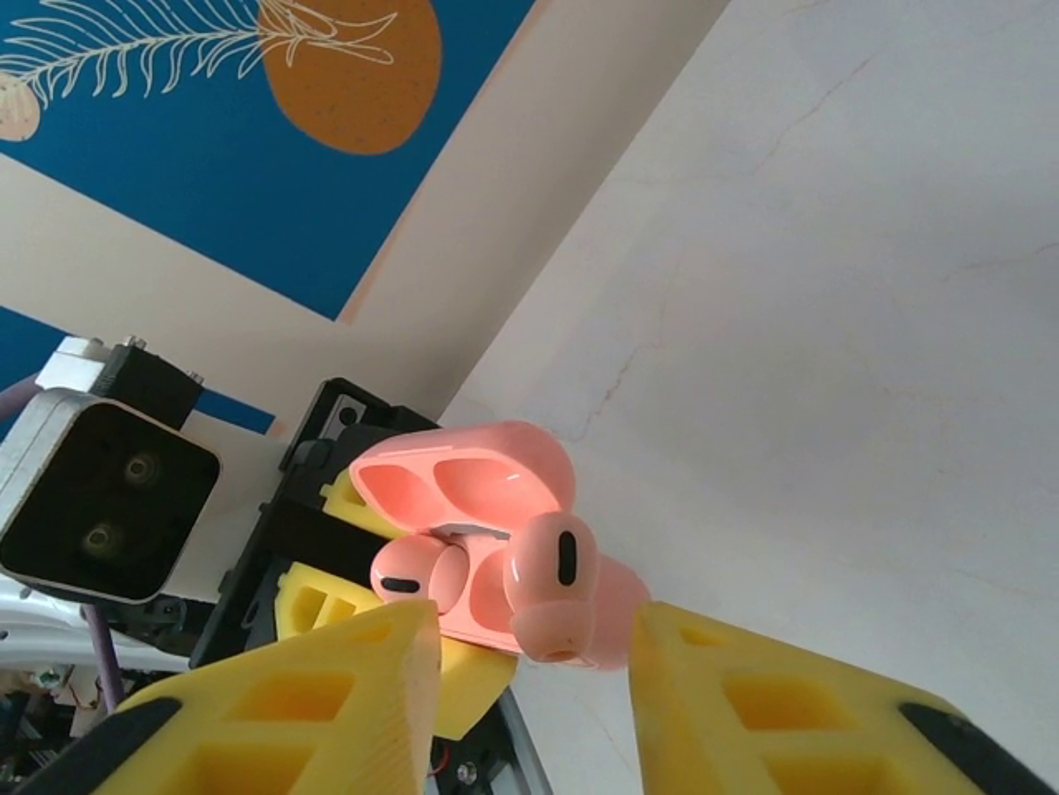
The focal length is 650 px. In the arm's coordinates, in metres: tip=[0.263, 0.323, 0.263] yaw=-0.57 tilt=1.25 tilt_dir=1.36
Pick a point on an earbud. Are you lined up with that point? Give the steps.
Earbud: pixel (553, 555)
Going straight down, the gripper lands at: (537, 631)
Gap right in the picture ≈ 0.004 m
Gap up in the picture ≈ 0.010 m
Picture right, in the arm's axes = (cos(yaw), sin(yaw)) = (cos(-0.57), sin(-0.57)) = (0.842, -0.540)
Picture up, in the arm's axes = (-sin(yaw), cos(yaw)) = (0.540, 0.842)
Move = gap right × picture right + gap up × picture up = 0.004 × (0.842, -0.540) + 0.010 × (0.540, 0.842) = (0.009, 0.006) m
New position = tip + move = (0.263, 0.323) + (0.009, 0.006) = (0.272, 0.329) m
Length of the move = √(0.009² + 0.006²) = 0.011 m
Lined up (within 0.02 m)? 0.011 < 0.02, so yes
